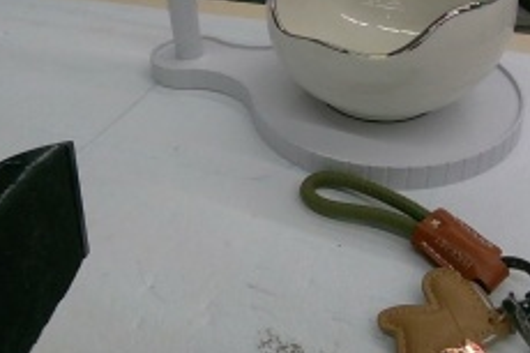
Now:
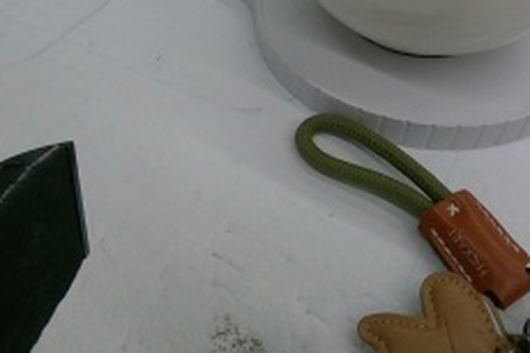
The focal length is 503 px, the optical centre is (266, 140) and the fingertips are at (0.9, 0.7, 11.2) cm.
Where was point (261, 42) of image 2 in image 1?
[260, 127]
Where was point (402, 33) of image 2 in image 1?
[372, 101]
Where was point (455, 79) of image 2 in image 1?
[419, 134]
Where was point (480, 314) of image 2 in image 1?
[472, 296]
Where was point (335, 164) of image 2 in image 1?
[336, 207]
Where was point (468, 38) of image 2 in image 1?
[422, 99]
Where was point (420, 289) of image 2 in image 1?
[421, 285]
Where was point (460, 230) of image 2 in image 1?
[443, 237]
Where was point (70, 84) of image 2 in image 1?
[104, 174]
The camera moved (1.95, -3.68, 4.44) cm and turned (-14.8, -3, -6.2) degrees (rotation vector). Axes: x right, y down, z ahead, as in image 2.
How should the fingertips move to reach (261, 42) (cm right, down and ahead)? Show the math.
In image 1: (260, 127)
Lens distortion: small
Corrected for the turn = (260, 127) rotated by (14.8, 3, 6.2) degrees = (296, -6)
Disparity in y = -6 - 42 = -48 px
Pixels from centre = -6 - 140 = -146 px
Depth = (focal length · move down - pixels from centre · move ahead) / disparity = (503 · (-3.68) - (-146) · 4.44) / (-48) = (-1851.04 - (-648.24)) / (-48) = -1202.8 / (-48) = 25.1 cm
Right of the camera = (x - centre x) · depth / focal length = (261 - 266) · 25.1 / 503 = -0.2 cm
Down from the camera = (y - centre y) · depth / focal length = (42 - 140) · 25.1 / 503 = -4.9 cm
Offset = (right, down, depth) - fingertips = (-0.2, -4.9, 25.1) - (0.9, 0.7, 11.2) = (-1.1, -5.6, 13.9) cm
Between the fingers? no
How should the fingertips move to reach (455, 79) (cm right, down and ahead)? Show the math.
In image 1: (419, 134)
Lens distortion: small
Corrected for the turn = (419, 134) rotated by (14.8, 3, 6.2) degrees = (461, 19)
Disparity in y = 19 - 79 = -60 px
Pixels from centre = 19 - 140 = -121 px
Depth = (focal length · move down - pixels from centre · move ahead) / disparity = (503 · (-3.68) - (-121) · 4.44) / (-60) = (-1851.04 - (-537.24)) / (-60) = -1313.8 / (-60) = 21.9 cm
Right of the camera = (x - centre x) · depth / focal length = (455 - 266) · 21.9 / 503 = 8.2 cm
Down from the camera = (y - centre y) · depth / focal length = (79 - 140) · 21.9 / 503 = -2.7 cm
Offset = (right, down, depth) - fingertips = (8.2, -2.7, 21.9) - (0.9, 0.7, 11.2) = (7.3, -3.4, 10.7) cm
Between the fingers? no
